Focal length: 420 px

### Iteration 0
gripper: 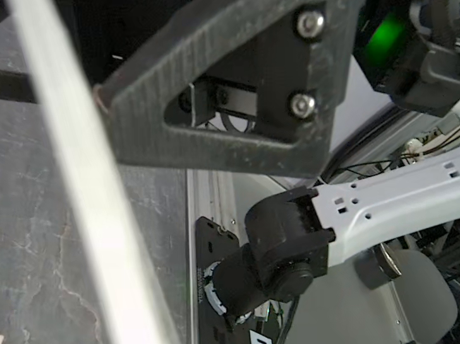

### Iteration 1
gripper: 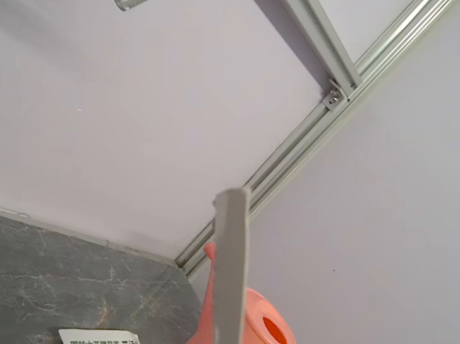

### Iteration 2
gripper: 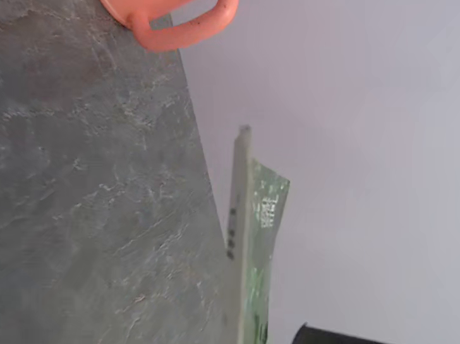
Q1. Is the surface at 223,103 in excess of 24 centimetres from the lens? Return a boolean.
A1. true

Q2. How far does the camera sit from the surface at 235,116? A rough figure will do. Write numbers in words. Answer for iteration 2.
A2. fifty-three centimetres

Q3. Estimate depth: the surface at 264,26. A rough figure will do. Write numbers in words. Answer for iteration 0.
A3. nine centimetres

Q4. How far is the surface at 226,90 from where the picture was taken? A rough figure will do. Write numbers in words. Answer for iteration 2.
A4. fifty-three centimetres

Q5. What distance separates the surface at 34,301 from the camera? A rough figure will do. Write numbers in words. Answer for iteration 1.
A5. forty centimetres

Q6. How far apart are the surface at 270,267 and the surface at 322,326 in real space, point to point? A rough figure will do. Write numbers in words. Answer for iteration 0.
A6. twenty-eight centimetres

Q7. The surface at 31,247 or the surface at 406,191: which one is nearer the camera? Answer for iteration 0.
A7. the surface at 31,247

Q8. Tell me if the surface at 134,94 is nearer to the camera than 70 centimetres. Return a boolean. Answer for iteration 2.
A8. true

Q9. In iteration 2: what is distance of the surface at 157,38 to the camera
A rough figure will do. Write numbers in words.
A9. thirty-six centimetres

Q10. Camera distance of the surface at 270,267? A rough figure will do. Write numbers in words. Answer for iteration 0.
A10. thirty-nine centimetres

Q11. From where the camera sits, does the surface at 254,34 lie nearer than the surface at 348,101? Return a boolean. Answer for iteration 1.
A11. true

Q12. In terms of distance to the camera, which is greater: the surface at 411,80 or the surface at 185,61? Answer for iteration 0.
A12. the surface at 411,80

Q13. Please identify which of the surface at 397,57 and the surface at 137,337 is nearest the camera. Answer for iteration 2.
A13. the surface at 137,337

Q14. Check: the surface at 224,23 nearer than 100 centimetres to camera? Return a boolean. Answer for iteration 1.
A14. true

